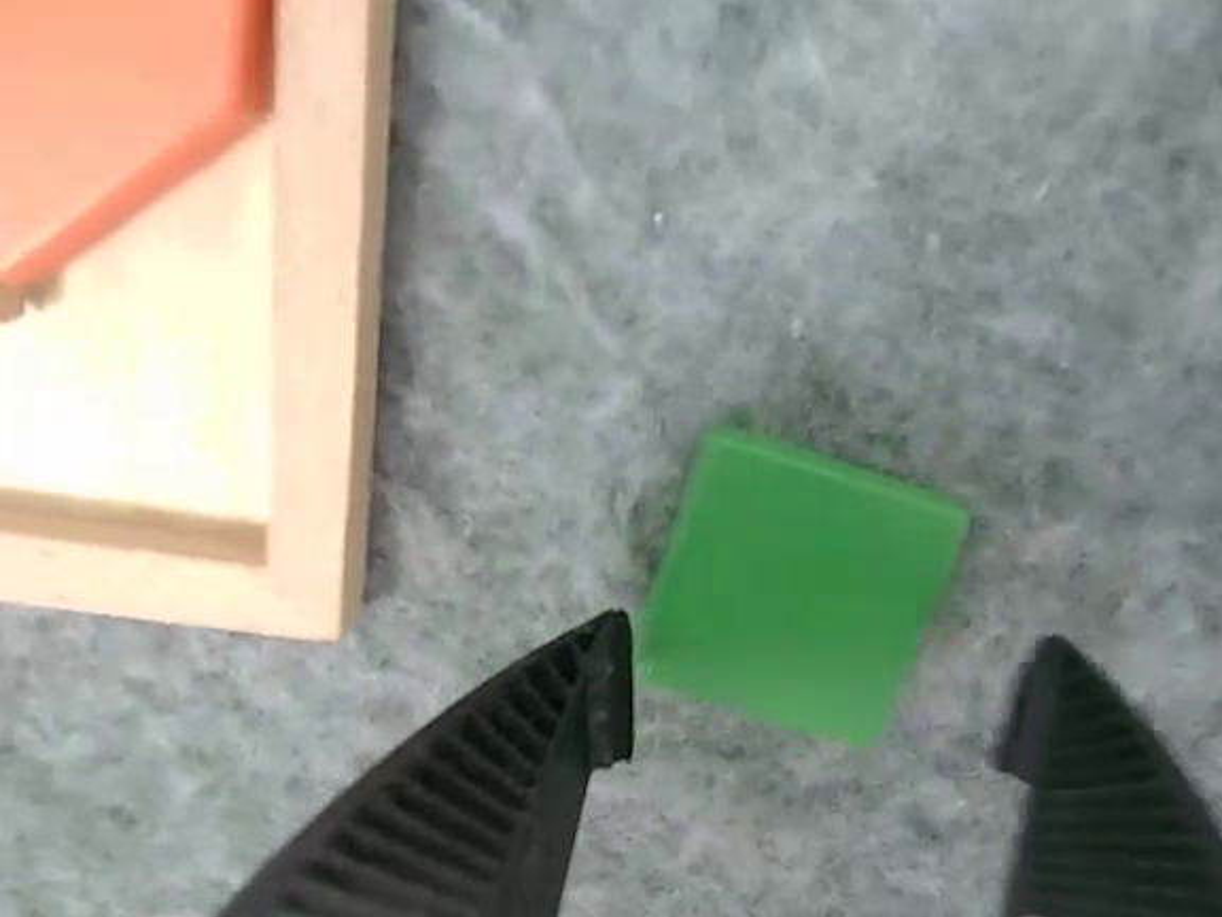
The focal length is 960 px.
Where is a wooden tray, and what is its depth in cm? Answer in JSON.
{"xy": [185, 391], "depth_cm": 11.8}
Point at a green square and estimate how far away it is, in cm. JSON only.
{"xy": [798, 589], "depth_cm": 12.7}
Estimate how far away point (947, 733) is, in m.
0.138
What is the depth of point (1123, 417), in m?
0.125
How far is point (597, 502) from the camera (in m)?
0.127
